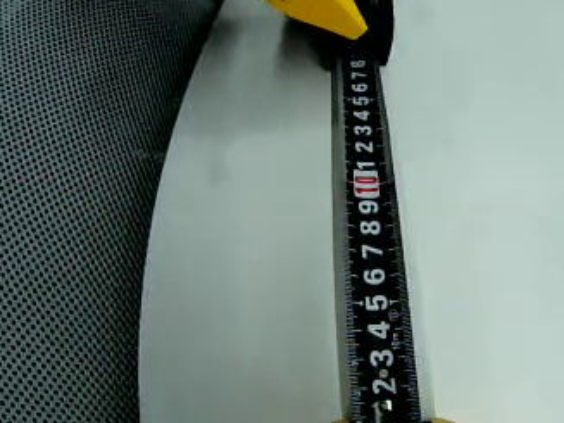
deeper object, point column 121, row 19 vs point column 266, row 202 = point column 121, row 19
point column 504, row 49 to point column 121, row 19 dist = 25.6 centimetres
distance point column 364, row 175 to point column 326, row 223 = 2.9 centimetres
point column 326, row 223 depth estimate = 15.5 centimetres
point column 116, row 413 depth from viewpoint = 15.4 centimetres
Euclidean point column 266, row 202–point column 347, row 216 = 4.8 centimetres
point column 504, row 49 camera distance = 17.7 centimetres
